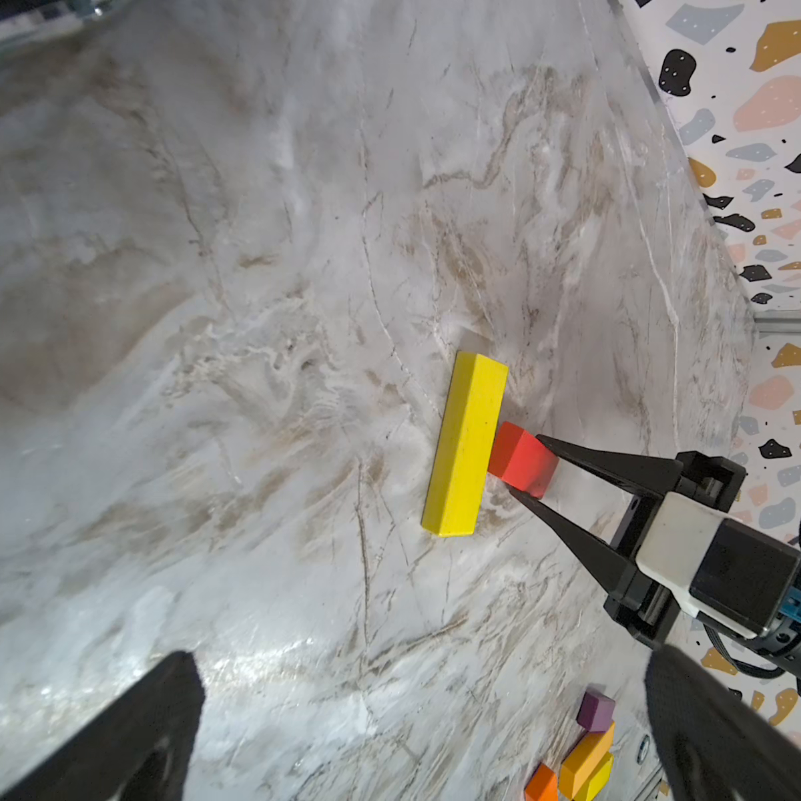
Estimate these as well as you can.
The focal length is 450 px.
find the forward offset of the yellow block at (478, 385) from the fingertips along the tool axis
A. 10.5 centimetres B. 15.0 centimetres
B.
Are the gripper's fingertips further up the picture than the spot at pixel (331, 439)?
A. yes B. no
B.
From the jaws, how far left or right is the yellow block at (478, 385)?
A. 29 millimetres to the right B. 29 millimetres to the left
A.
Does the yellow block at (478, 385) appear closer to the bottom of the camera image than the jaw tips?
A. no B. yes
A.
